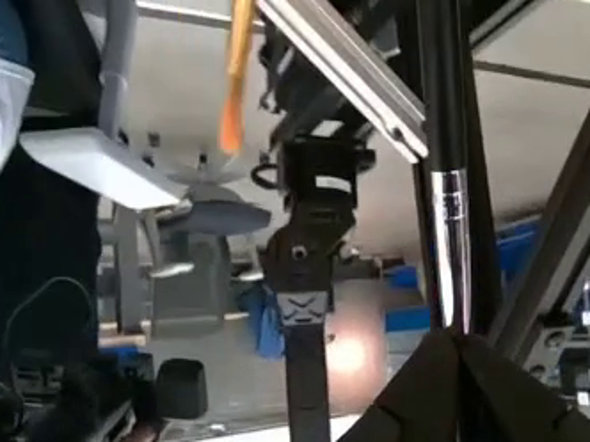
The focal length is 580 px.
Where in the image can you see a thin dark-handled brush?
[448,219]

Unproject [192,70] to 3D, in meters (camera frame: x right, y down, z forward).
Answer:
(-0.349, -0.533, 2.187)

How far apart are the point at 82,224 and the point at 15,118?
0.341 meters

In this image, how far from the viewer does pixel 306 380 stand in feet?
1.646

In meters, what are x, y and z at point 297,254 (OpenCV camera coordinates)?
(0.004, 0.029, 0.502)

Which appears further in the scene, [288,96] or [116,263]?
[116,263]

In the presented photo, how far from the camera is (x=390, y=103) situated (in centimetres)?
29.7

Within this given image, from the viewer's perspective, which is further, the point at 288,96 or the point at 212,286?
the point at 212,286

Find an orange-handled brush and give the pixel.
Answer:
[242, 43]

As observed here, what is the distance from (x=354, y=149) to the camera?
54.6 centimetres

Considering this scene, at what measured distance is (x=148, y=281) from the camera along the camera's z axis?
3193 millimetres

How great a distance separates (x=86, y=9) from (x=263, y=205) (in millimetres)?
2203

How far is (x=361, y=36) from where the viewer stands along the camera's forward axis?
317 mm

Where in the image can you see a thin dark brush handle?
(450, 320)

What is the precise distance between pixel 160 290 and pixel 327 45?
3072mm

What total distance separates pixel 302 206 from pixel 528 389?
44.4cm

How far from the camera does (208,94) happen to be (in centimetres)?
237.5

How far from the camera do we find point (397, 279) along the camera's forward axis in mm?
6508

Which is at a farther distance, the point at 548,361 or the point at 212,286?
the point at 212,286

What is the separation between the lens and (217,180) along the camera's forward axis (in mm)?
3043
